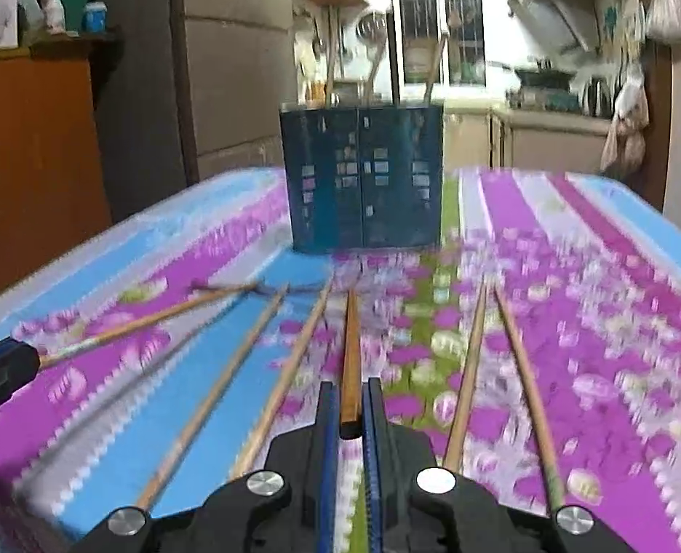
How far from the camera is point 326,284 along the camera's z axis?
365 millimetres

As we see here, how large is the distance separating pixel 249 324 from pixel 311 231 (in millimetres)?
139

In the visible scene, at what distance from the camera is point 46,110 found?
2.681 feet

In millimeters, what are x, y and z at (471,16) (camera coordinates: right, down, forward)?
(1084, -2192, 3177)

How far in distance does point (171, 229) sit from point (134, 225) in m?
0.086

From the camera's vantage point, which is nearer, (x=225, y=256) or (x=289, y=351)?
(x=289, y=351)

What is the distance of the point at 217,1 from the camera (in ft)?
3.164

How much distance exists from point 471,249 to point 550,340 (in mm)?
169

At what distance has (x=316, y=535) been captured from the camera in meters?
0.063

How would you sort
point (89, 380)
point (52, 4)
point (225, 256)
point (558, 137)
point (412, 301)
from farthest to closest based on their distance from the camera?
1. point (558, 137)
2. point (52, 4)
3. point (225, 256)
4. point (412, 301)
5. point (89, 380)

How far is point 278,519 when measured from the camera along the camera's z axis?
0.222 feet

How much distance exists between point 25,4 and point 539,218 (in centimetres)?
115.3

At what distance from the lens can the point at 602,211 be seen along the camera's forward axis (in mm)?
532

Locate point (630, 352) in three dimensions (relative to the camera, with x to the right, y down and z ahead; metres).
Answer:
(0.188, 0.048, 0.243)

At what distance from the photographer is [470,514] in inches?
2.45

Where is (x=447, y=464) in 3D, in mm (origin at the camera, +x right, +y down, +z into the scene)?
(47, 83, 180)

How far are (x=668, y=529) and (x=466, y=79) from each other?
3.842 m

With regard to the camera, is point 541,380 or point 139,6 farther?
point 139,6

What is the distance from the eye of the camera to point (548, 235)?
45.0 centimetres

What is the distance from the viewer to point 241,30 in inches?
42.67

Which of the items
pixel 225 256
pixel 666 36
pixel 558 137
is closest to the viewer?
pixel 225 256

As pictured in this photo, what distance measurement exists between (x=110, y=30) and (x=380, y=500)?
128.3 centimetres
